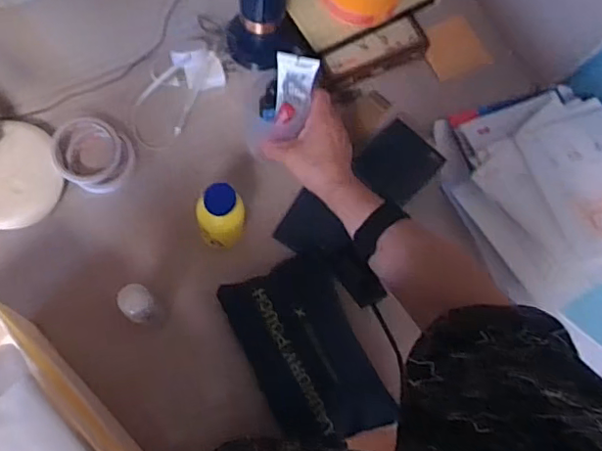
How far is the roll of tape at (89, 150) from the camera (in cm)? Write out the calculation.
Edges: (53, 156), (135, 156)
Actual span ≈ 11.1 cm
Span in pixels = 135 − 53 = 82 px
Focal length ≈ 550 px
Distance from the camera = focal length × actual span / span in pixels = 550 × 11.1 / 82 = 74.5 cm
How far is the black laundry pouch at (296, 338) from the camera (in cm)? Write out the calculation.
Edges: (273, 267), (353, 435)
Actual span ≈ 21.6 cm
Span in pixels = √((353 − 273)² + (435 − 267)²) = 186 px
Distance from the camera = focal length × actual span / span in pixels = 550 × 21.6 / 186 = 63.9 cm
